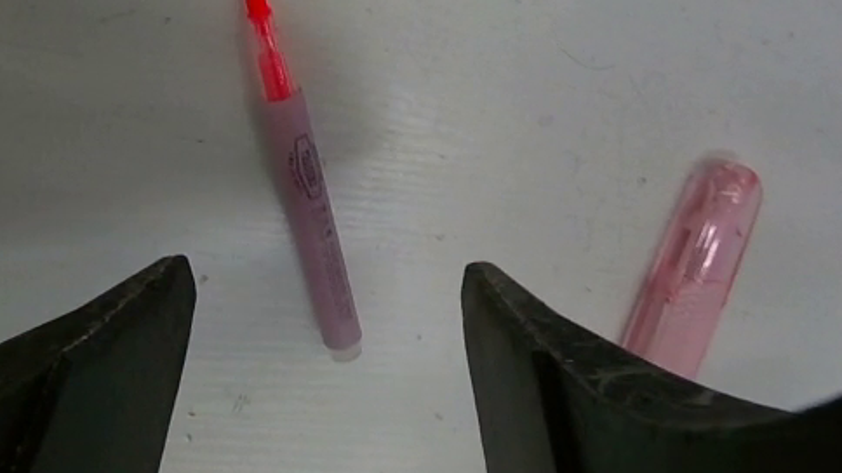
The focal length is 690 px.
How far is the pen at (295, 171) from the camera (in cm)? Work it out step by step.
Actual span ~ 1.2 cm
Opposite edges: (275, 177), (320, 166)
Span in the image = sqrt((320 - 275)**2 + (177 - 166)**2) = 46 px
Distance from the camera = focal length * actual span / span in the image = 690 * 1.2 / 46 = 18.0 cm
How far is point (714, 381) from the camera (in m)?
0.252
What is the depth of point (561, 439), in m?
0.081
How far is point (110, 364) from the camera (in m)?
0.103
